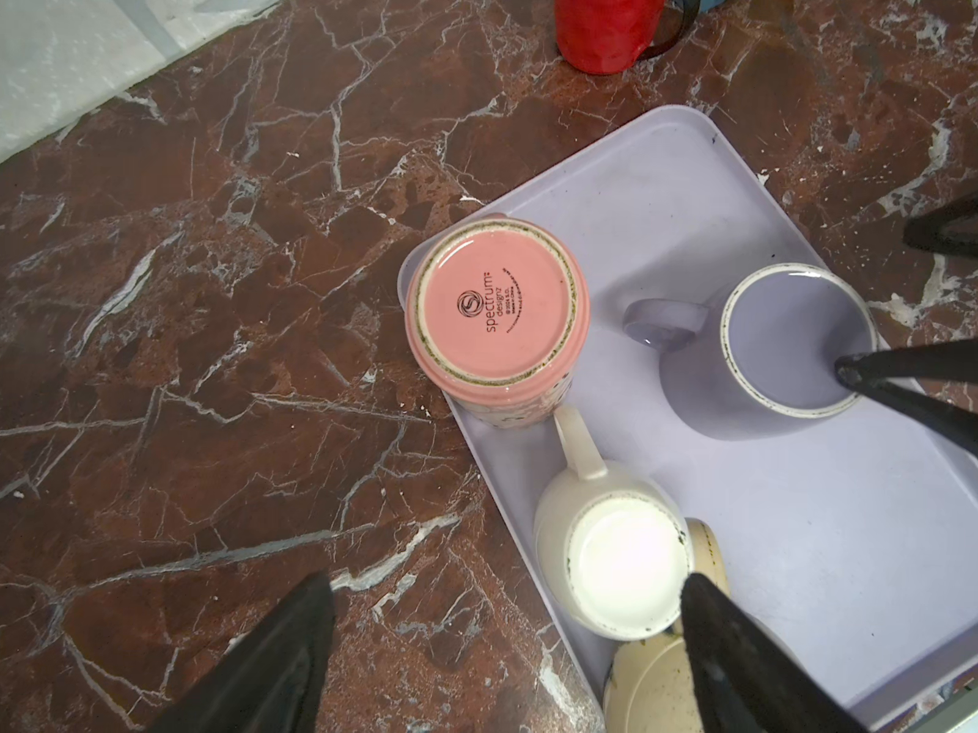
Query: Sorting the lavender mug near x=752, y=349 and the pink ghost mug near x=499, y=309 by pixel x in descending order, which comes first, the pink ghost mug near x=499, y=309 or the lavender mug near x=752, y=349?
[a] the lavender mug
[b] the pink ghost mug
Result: [a]
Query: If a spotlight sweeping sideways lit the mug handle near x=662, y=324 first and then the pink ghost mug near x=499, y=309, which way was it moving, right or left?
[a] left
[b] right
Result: [a]
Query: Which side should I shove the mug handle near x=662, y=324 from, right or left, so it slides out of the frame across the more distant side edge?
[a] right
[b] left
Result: [a]
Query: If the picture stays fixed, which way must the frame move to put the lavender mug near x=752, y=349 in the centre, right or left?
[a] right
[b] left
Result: [a]
